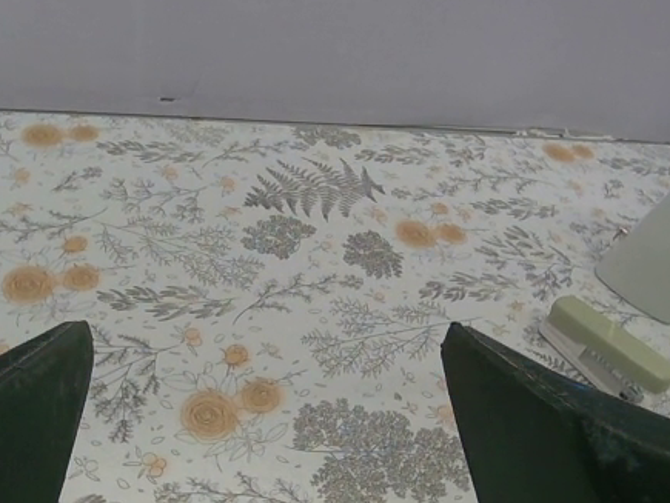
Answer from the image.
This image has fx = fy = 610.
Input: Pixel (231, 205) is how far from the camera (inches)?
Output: 22.7 inches
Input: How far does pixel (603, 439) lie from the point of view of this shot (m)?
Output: 0.084 metres
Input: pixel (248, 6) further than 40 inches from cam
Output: nope
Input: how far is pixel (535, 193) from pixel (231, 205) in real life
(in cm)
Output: 35.3 centimetres
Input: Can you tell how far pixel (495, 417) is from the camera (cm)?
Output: 12.1 centimetres
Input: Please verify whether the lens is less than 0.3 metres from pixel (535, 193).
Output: nope
